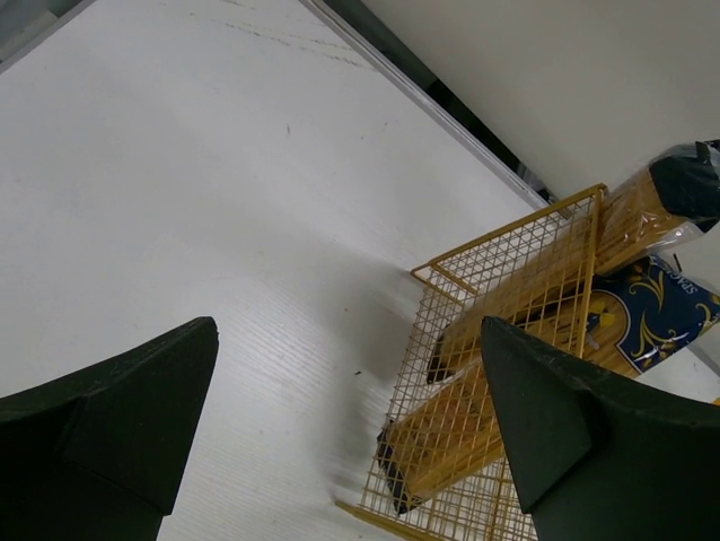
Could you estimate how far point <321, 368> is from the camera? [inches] 16.4 in.
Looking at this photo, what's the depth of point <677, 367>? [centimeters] 72.8 cm.
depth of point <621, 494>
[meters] 0.068 m.
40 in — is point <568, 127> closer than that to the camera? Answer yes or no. Yes.
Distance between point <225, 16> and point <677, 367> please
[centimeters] 84.3 cm.
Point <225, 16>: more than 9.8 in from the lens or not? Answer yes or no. Yes.
